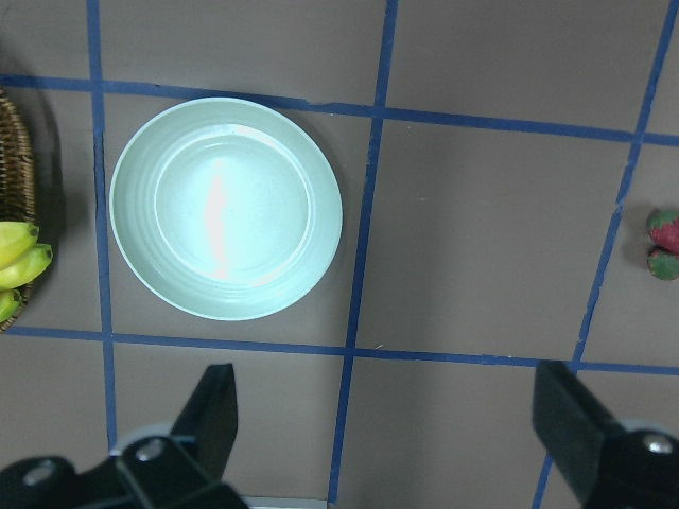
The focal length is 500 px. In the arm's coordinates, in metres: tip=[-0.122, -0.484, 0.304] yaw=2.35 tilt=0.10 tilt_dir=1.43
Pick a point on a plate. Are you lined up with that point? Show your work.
Plate: pixel (227, 207)
Where the gripper would land: (346, 199)
Error right in the image ≈ -0.107 m
Error up in the image ≈ -0.003 m
Image right, in the arm's axes = (cos(yaw), sin(yaw)) = (cos(2.35), sin(2.35)) = (-0.703, 0.711)
Image up, in the arm's axes = (-sin(yaw), cos(yaw)) = (-0.711, -0.703)
Move = error right × image right + error up × image up = -0.107 × (-0.703, 0.711) + (-0.003) × (-0.711, -0.703) = (0.077, -0.074) m
Goal = tip + move = (-0.122, -0.484) + (0.077, -0.074) = (-0.045, -0.558) m
Length of the move = √(0.077² + (-0.074)²) = 0.107 m
Lined up (within 0.02 m)? 0.107 ≥ 0.02, so no
